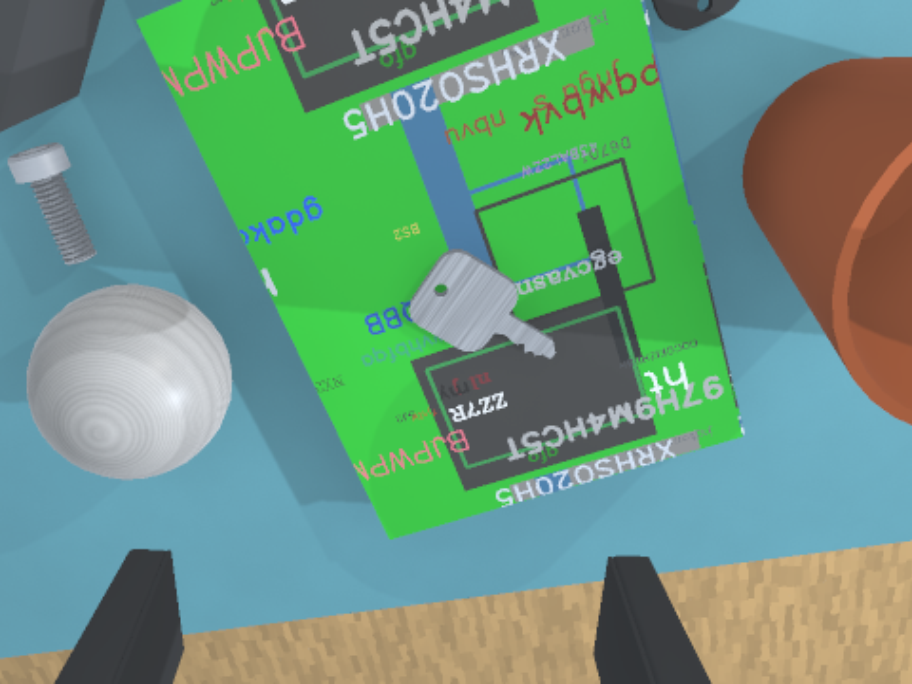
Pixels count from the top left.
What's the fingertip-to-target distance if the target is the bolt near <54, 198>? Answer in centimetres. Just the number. 16
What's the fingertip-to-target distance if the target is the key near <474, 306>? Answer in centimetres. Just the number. 12
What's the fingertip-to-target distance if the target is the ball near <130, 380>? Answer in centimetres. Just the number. 11
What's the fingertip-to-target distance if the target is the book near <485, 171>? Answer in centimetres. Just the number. 13
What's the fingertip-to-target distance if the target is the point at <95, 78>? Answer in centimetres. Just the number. 17
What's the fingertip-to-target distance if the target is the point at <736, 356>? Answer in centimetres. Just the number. 18
